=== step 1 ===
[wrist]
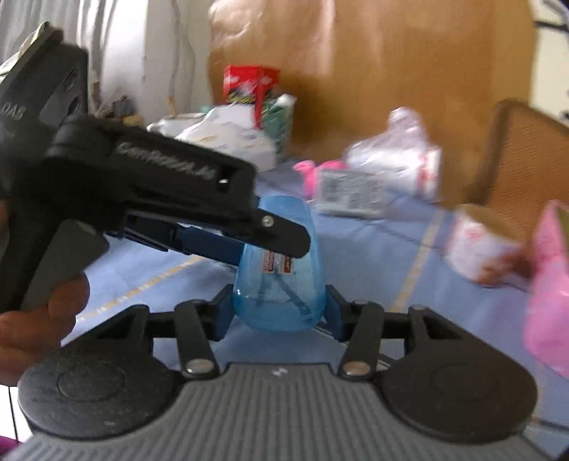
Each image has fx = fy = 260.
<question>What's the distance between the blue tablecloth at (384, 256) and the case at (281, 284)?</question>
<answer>15.6 cm</answer>
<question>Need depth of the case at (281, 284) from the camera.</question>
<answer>11.8 cm</answer>
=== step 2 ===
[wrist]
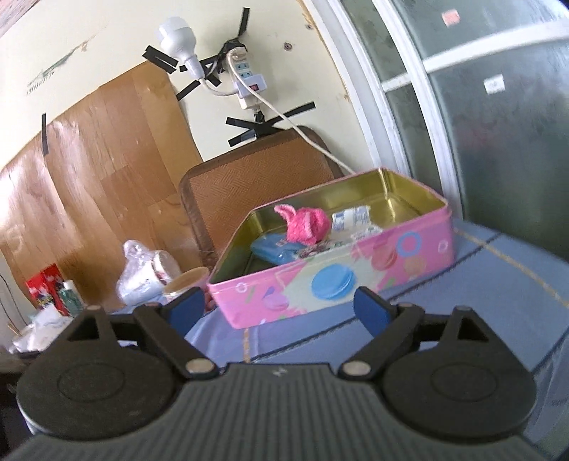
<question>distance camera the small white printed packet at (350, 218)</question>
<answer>44.6 cm</answer>
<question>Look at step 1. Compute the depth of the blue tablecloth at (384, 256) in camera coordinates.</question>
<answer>23.7 cm</answer>
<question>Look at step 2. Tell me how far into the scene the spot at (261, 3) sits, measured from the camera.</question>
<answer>51.4 cm</answer>
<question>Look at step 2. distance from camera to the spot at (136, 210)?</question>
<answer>58.3 cm</answer>
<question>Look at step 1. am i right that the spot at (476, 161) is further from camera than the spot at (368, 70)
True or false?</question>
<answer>false</answer>
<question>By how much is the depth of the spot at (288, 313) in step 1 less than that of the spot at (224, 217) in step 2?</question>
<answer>46.7 cm</answer>
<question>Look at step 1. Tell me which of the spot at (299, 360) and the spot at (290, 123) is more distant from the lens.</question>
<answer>the spot at (290, 123)</answer>
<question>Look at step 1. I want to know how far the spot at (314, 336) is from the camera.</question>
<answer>15.8 cm</answer>
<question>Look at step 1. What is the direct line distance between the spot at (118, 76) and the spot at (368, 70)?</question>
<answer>80.4 cm</answer>
